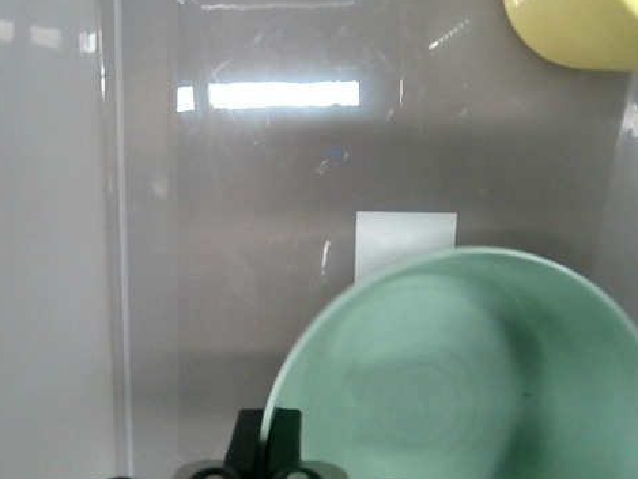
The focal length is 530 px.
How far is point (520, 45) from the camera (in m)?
0.17
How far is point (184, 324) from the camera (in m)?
0.20
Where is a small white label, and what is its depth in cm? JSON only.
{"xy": [389, 237], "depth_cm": 19.0}
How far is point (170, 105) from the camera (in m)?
0.19
